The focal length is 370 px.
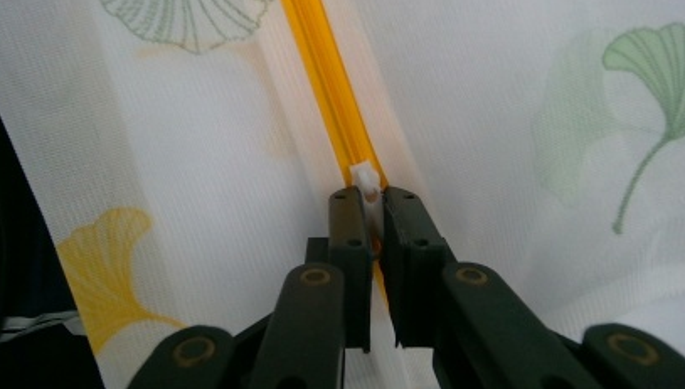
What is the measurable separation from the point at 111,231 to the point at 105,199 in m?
0.010

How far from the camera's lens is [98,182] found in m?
0.111

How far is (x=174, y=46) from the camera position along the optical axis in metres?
0.109

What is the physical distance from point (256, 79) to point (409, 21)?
0.169 ft

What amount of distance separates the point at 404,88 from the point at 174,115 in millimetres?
73

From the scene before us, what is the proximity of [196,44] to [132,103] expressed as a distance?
0.026m

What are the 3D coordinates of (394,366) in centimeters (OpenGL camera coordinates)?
(1.5, -5.1, -10.9)

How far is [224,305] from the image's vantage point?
0.392 ft

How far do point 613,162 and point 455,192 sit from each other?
5.6cm

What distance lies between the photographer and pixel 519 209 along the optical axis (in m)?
0.125

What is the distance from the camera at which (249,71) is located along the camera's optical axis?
11.3 centimetres

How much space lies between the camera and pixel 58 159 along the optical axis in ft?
0.358

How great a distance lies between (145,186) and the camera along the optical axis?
0.113 metres

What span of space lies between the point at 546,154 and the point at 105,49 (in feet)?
0.470

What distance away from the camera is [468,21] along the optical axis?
0.374 ft

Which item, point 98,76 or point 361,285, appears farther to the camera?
point 98,76

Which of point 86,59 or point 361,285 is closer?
point 361,285

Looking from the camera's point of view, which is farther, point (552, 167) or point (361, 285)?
point (552, 167)

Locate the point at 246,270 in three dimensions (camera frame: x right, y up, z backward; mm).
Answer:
(-31, -25, -119)

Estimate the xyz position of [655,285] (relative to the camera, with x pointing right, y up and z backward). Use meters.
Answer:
(0.113, -0.033, -0.131)

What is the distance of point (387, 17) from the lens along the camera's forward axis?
4.51 inches
